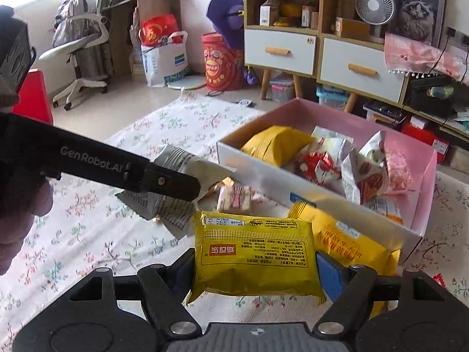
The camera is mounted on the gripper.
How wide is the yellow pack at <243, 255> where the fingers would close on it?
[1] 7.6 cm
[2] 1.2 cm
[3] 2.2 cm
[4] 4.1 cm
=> [4] 4.1 cm
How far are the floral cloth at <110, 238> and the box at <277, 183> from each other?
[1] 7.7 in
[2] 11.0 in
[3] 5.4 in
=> [1] 7.7 in
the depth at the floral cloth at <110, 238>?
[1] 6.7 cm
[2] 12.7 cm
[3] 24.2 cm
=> [3] 24.2 cm
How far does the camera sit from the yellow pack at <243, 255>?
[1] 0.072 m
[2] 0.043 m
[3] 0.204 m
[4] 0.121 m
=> [4] 0.121 m
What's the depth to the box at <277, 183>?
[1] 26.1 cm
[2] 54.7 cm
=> [1] 26.1 cm
